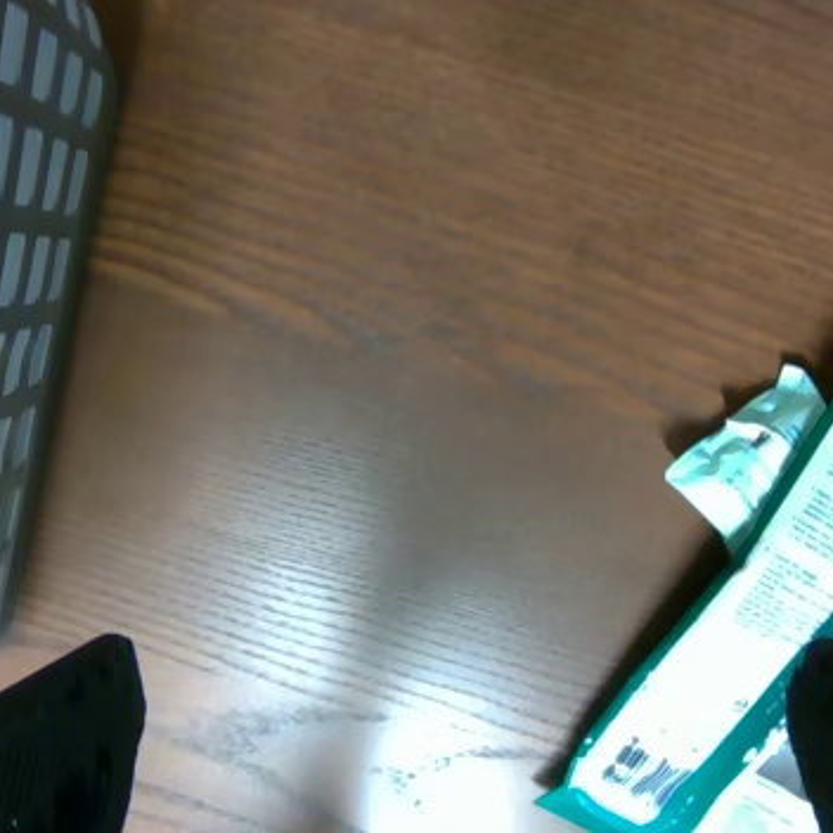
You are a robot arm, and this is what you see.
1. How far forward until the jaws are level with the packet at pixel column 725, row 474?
239 millimeters or so.
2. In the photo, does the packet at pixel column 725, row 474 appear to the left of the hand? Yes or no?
No.
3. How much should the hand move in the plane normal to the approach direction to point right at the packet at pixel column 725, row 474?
Go 125 millimeters right and 114 millimeters down.
